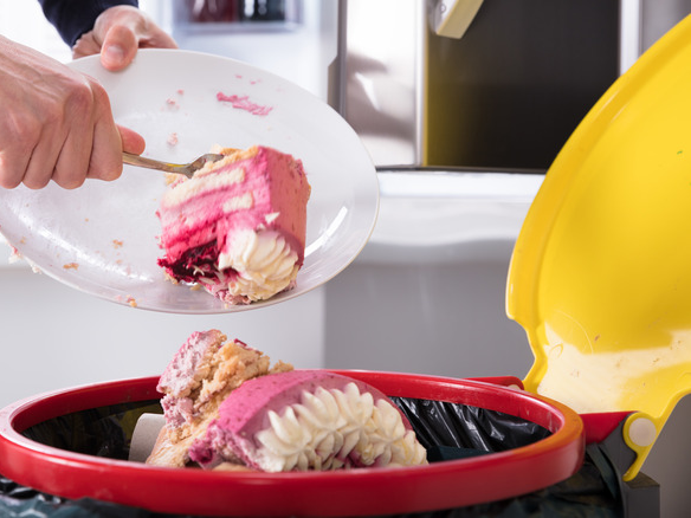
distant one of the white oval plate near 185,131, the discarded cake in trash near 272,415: The white oval plate.
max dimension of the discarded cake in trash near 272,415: 15.1cm.
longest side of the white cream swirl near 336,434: 8.8cm.
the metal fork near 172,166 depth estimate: 72.2cm.
